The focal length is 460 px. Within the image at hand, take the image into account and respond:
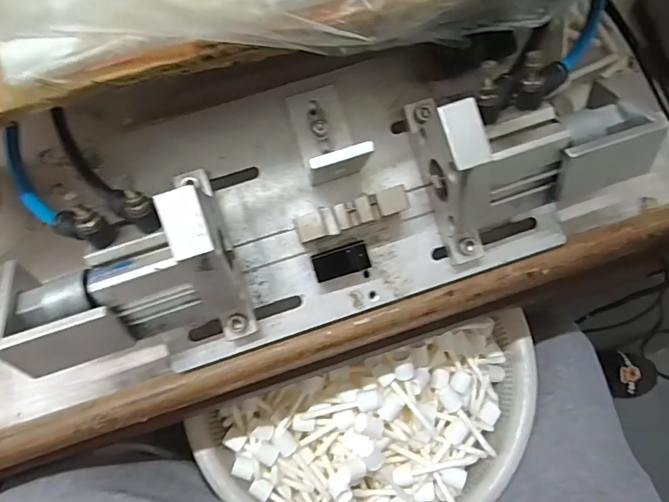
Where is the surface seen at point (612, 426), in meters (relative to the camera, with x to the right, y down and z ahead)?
(0.282, 0.177, 0.465)

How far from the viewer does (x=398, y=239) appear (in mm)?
312

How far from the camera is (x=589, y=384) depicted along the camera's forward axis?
490 mm

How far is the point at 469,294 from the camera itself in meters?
0.317

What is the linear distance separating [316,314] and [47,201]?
24.2 cm

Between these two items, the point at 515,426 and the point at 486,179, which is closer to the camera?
the point at 486,179

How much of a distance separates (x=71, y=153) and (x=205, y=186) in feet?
0.276

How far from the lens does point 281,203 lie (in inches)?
12.10

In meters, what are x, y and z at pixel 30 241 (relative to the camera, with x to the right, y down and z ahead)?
(-0.239, -0.008, 0.360)

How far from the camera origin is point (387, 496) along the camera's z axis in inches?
18.24

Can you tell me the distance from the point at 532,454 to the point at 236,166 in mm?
382

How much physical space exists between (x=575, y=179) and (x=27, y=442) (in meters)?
0.381

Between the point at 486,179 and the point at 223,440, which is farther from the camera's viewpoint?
the point at 223,440

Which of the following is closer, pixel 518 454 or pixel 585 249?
pixel 585 249

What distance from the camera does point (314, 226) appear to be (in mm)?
276

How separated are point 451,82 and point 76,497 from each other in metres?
0.415

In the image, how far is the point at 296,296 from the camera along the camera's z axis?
30.7 cm

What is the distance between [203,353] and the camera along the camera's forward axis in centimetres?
30.2

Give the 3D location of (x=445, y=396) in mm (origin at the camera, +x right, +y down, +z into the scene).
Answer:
(111, 144, 455)

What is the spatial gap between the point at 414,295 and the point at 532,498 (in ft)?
0.808

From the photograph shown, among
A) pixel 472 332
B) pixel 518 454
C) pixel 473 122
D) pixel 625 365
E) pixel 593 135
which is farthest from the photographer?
pixel 625 365

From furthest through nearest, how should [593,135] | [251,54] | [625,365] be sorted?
1. [625,365]
2. [593,135]
3. [251,54]

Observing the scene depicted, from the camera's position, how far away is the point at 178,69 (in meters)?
0.220
